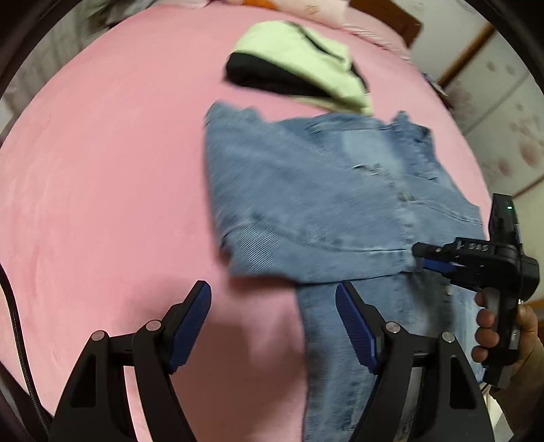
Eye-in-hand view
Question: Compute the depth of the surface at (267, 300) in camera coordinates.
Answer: around 0.173 meters

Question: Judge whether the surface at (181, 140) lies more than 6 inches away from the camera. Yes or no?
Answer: yes

